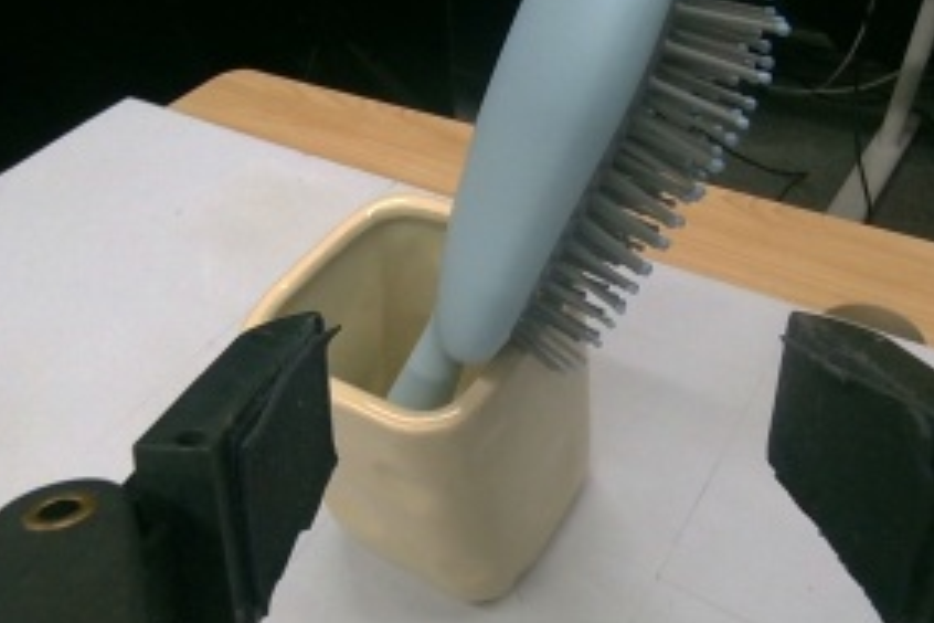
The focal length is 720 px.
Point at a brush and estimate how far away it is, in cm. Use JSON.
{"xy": [634, 64], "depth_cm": 12.0}
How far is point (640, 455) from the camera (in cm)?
28.5
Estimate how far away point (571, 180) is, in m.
0.13
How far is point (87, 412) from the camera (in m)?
0.34
